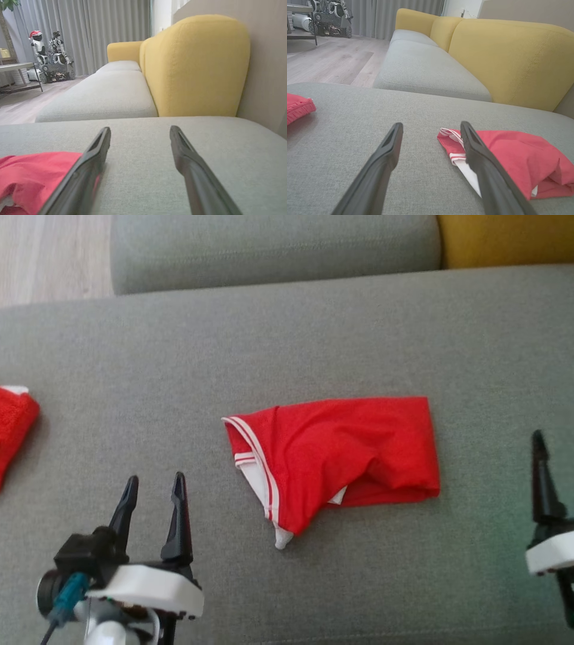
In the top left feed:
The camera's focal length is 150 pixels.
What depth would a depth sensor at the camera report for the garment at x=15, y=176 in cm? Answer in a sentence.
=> Along the camera's viewing axis, the garment at x=15, y=176 is 17.5 cm out.
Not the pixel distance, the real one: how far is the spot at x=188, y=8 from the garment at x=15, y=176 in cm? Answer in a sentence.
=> The straight-line distance between the spot at x=188, y=8 and the garment at x=15, y=176 is 143.1 cm.
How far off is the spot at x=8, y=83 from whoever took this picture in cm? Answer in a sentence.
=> As far as I can tell, the spot at x=8, y=83 is 278.1 cm from the camera.
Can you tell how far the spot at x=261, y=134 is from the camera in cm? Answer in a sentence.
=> The spot at x=261, y=134 is at a depth of 38.7 cm.
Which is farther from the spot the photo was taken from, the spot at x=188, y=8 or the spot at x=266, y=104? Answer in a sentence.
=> Between the spot at x=188, y=8 and the spot at x=266, y=104, the more distant from the lens is the spot at x=188, y=8.
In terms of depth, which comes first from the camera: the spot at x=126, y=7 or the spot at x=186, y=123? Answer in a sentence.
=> Looking at the spot at x=126, y=7 and the spot at x=186, y=123, what sits nearer the lens is the spot at x=186, y=123.
